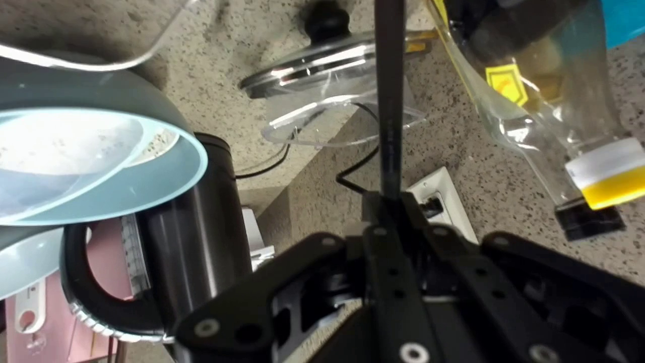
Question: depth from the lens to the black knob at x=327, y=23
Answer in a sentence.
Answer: That's 32.7 centimetres.

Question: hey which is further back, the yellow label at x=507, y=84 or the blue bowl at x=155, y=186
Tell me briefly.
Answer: Probably the blue bowl.

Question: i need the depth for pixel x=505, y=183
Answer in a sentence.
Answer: I'd say 36.6 centimetres.

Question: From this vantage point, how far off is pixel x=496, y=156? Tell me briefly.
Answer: Roughly 37.3 centimetres from the viewpoint.

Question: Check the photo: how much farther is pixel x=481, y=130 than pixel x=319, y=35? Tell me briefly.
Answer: Roughly 5.0 centimetres.

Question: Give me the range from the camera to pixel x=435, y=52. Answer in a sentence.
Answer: It's roughly 42.4 centimetres from the lens.

